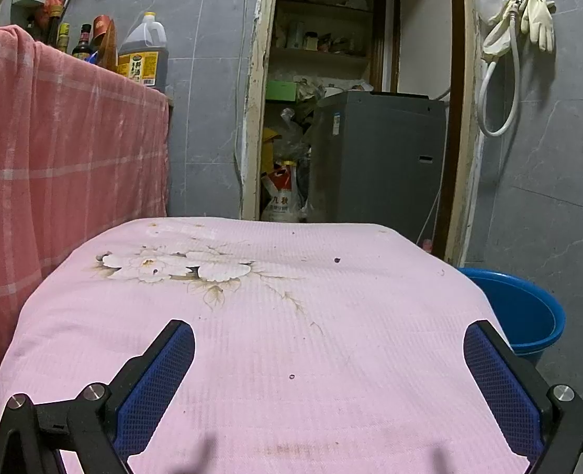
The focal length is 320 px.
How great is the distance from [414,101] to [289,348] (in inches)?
51.55

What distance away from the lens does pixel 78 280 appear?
0.257 m

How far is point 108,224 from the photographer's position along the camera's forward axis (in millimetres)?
468

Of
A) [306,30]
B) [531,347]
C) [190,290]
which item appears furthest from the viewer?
[306,30]

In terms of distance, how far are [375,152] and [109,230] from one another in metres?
1.077

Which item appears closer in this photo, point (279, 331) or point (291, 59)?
point (279, 331)

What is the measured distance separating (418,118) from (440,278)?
45.31 inches

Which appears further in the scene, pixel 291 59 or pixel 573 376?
pixel 291 59

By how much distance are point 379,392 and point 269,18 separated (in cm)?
92.4

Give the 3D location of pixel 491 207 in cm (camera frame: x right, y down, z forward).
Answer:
(68.8, -10.1, 95.6)

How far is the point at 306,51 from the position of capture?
1.881 m

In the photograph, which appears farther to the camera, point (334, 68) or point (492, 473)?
point (334, 68)

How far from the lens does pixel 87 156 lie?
1.209 feet

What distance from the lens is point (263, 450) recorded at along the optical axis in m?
0.122

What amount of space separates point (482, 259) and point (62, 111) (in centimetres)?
122.9

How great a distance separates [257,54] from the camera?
77.1 centimetres

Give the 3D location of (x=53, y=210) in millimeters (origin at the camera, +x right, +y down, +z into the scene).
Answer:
(-280, -28, 298)

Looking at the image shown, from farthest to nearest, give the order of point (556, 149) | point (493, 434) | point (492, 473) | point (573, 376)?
point (556, 149) > point (573, 376) > point (493, 434) > point (492, 473)

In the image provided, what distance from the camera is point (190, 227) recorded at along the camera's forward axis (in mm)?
442

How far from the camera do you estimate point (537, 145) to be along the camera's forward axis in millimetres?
726

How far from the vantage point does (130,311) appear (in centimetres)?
21.9

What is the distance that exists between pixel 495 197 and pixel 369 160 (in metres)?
0.523

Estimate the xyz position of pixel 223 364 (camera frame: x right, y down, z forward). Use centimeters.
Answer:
(-4.1, 7.4, 17.5)
